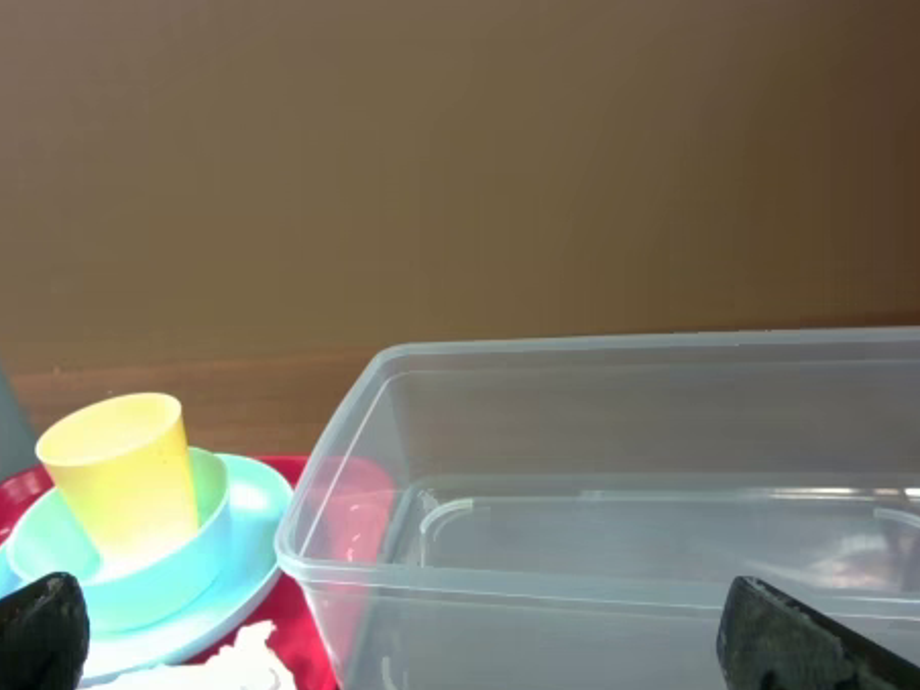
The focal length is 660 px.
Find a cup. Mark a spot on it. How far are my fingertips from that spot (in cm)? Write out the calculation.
Where the fingertips would meet: pixel (401, 606), depth ≈ 9.5 cm
Cup: pixel (112, 450), depth ≈ 35.6 cm
Forward = object depth − fingertip depth = 35.6 − 9.5 = 26.1 cm
Right of the fingertips ≈ -15.7 cm
Down from the fingertips ≈ 1.2 cm
Distance = √(forward² + right² + down²) = √(26.1² + (-15.7)² + 1.2²) = 30.5 cm
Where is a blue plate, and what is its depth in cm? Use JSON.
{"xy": [176, 638], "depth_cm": 32.4}
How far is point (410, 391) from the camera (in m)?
0.379
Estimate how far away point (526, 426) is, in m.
0.382
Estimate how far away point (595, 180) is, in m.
0.543
